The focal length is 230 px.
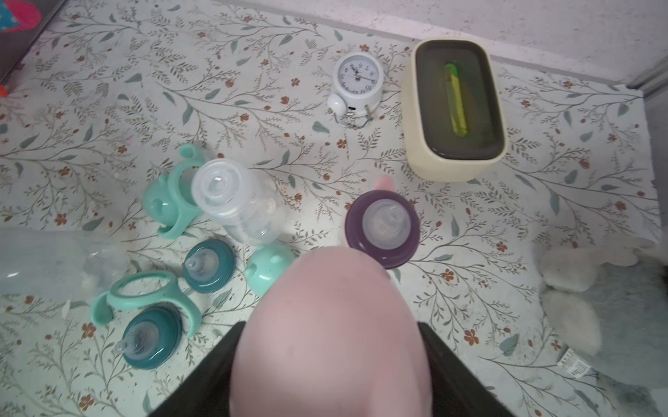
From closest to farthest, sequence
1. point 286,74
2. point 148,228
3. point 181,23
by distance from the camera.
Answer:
point 148,228 < point 286,74 < point 181,23

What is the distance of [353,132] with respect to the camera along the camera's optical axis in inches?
15.59

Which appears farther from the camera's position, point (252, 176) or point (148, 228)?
point (148, 228)

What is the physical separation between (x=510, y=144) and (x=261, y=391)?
478mm

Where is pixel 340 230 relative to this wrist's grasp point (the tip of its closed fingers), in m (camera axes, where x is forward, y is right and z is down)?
(0.254, 0.013, -0.014)

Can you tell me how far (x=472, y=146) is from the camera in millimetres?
310

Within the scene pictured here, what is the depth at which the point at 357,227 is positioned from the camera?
0.666ft

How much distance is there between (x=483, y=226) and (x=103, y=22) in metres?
0.787

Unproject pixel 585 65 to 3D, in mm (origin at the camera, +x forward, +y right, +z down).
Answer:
(446, 488, -249)

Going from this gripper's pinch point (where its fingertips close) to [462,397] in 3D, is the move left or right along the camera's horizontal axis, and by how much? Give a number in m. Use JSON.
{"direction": "right", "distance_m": 0.036}

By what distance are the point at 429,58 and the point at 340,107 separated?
0.150 meters

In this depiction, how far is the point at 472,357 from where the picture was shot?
30.5 centimetres

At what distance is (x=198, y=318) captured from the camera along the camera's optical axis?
299 mm

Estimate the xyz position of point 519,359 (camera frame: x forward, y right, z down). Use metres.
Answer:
(0.304, 0.246, 0.190)

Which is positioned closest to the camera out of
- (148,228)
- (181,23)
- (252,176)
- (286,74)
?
(252,176)

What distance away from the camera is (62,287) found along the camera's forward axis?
0.320 m

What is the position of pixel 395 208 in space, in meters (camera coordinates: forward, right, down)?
(0.199, 0.054, 0.003)

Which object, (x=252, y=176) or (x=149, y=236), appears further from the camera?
(x=149, y=236)

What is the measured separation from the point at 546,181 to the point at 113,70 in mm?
774

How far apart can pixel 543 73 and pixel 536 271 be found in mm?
352

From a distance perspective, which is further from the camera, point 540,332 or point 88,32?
point 88,32

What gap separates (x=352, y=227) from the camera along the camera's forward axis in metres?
0.206

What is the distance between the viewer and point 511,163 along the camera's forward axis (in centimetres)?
38.0

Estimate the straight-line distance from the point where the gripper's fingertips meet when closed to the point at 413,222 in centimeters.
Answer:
13.1

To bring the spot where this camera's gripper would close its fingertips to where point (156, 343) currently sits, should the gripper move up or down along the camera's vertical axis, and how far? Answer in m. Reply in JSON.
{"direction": "down", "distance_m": 0.109}

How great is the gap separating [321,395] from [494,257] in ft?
1.201

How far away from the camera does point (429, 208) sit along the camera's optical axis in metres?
0.358
